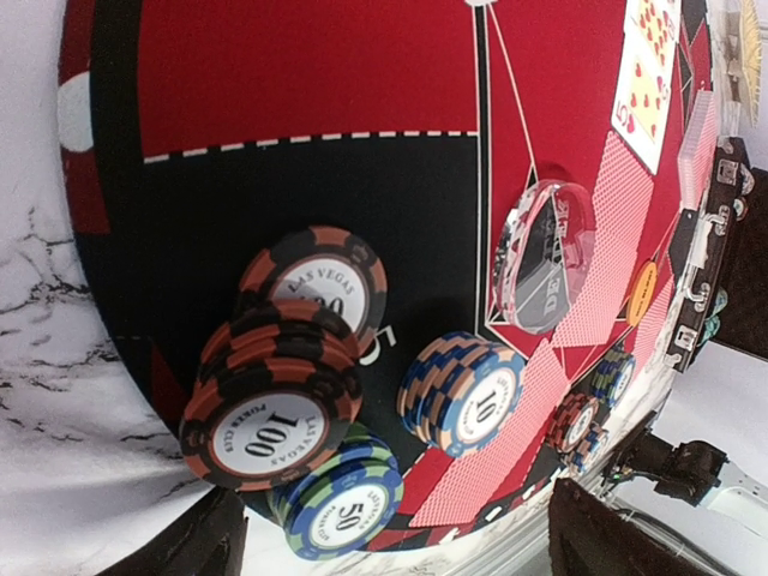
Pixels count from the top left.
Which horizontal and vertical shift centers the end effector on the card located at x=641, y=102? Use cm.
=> right by 13.3 cm / up by 11.0 cm
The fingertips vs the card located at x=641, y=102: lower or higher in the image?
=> lower
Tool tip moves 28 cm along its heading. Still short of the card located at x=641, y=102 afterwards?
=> no
